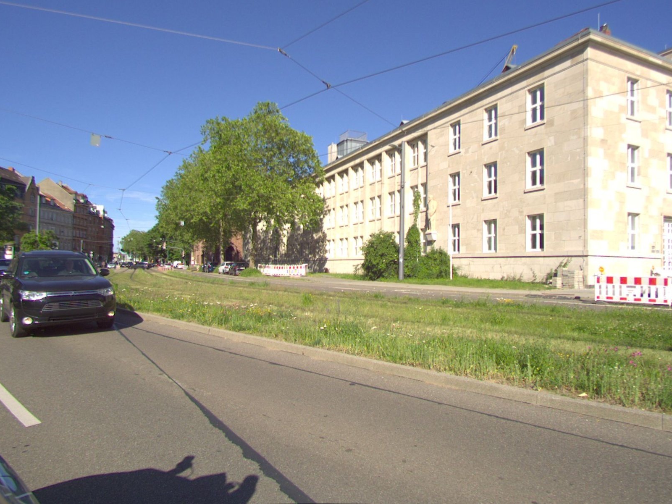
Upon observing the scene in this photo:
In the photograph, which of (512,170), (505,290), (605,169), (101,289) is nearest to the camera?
(101,289)

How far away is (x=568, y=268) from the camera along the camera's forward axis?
70.1 ft

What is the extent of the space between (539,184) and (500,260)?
4828 millimetres

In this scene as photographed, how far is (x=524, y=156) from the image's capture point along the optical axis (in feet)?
79.8

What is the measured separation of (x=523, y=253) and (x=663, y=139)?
9729 millimetres

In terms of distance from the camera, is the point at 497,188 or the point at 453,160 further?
the point at 453,160

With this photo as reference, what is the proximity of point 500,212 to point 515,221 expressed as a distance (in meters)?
1.32

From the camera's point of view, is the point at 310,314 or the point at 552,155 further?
the point at 552,155

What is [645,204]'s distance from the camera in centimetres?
2282

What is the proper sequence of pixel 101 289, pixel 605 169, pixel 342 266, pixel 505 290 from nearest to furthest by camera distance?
pixel 101 289, pixel 505 290, pixel 605 169, pixel 342 266

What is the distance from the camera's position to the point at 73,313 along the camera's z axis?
8.42 metres

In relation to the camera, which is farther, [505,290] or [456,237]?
[456,237]

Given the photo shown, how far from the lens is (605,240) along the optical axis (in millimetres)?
21338

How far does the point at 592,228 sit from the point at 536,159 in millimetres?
4961

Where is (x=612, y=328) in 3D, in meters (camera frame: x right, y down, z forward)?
(5.09, 1.37, 7.92)

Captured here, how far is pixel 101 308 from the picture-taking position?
29.5 feet

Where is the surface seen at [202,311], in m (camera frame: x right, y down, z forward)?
(-3.11, 1.34, 9.64)

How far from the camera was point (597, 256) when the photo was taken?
20940 millimetres

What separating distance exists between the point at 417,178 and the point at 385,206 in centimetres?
485

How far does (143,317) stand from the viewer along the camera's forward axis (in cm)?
1026

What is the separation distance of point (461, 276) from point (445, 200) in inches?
223

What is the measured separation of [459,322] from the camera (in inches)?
367

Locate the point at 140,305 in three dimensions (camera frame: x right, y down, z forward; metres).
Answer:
(-5.51, 1.46, 11.66)
